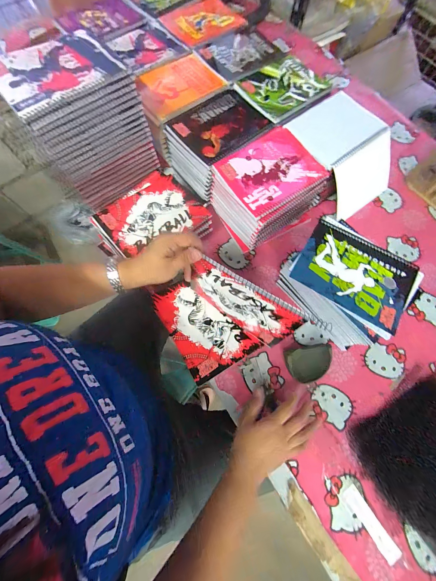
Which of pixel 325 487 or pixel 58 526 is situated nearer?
pixel 58 526

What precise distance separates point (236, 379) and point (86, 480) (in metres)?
0.30

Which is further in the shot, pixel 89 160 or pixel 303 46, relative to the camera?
pixel 303 46

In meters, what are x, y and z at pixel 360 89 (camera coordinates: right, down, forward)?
(0.443, -0.625, 0.712)

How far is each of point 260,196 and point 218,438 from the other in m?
0.48

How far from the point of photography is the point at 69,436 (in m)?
0.20

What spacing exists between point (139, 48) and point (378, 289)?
809mm

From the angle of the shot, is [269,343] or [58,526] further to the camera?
[269,343]

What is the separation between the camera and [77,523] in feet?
0.54

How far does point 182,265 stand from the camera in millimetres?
341

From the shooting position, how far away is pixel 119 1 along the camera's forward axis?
25.57 inches

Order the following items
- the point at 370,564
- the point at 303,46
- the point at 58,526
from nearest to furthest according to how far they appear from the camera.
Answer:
the point at 58,526, the point at 370,564, the point at 303,46

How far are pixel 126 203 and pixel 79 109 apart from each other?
164 millimetres

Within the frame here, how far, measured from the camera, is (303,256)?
41.9 centimetres

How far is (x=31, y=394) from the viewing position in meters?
0.21

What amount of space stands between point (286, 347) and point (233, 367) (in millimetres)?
118

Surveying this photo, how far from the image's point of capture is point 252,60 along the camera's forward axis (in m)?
0.59

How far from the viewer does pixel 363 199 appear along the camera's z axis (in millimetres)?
573

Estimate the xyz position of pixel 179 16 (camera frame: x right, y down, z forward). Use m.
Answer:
(-0.104, -0.743, 0.620)

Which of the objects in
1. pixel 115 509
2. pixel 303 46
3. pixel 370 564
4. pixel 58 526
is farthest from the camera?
pixel 303 46

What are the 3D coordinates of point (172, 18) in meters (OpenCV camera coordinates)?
(-0.123, -0.737, 0.619)

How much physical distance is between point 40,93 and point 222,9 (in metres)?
0.62

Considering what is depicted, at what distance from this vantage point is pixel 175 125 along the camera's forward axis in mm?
509
